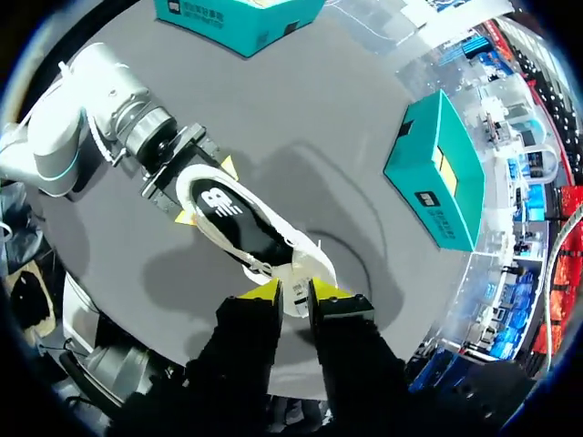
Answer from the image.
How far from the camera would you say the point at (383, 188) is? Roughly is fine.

41 centimeters

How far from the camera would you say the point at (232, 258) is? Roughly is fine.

30 centimeters

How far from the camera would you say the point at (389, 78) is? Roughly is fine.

45 centimeters

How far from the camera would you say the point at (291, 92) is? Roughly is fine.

34 centimeters

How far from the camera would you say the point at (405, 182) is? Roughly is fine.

39 centimeters

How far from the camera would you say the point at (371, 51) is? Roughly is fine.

43 centimeters

